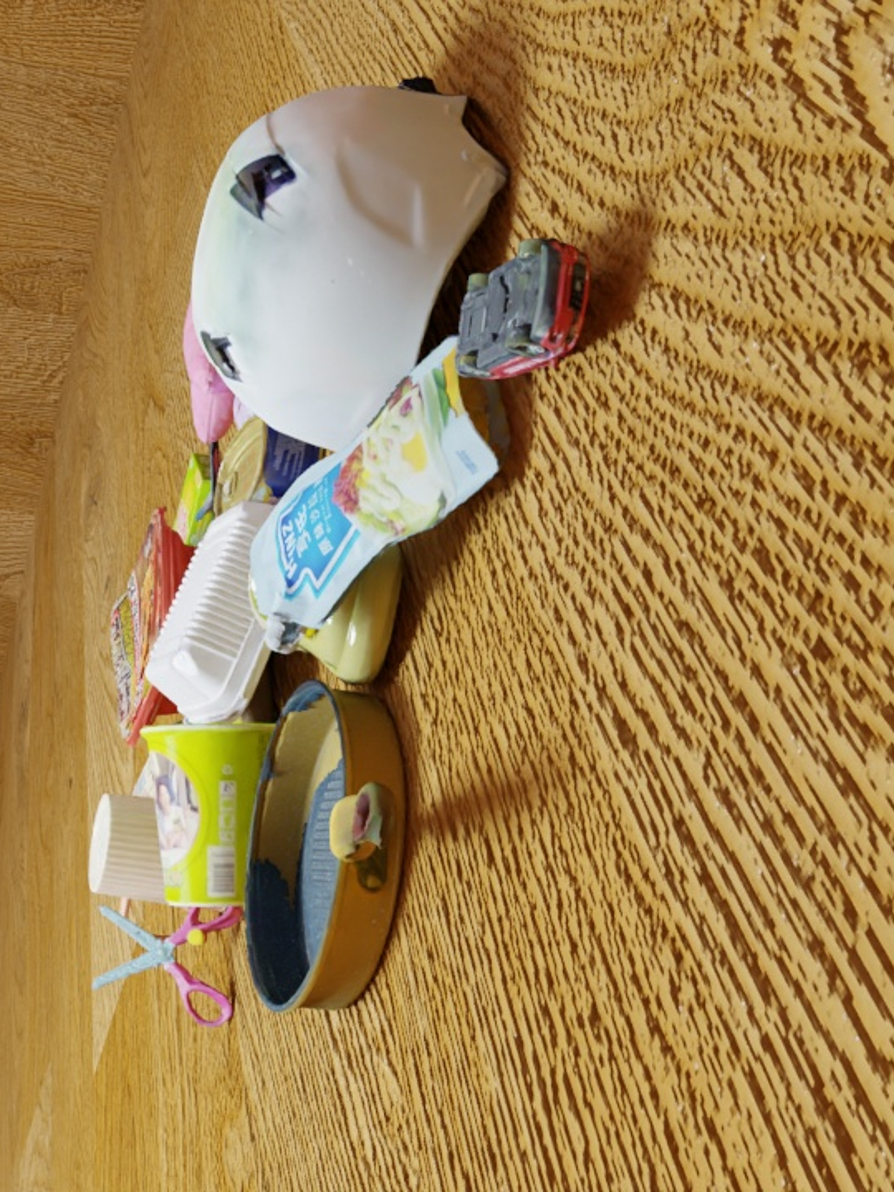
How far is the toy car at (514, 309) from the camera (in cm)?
71.2
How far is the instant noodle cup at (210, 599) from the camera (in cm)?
111.0
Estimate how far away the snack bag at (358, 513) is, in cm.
83.0
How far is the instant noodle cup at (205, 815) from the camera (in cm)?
105.0
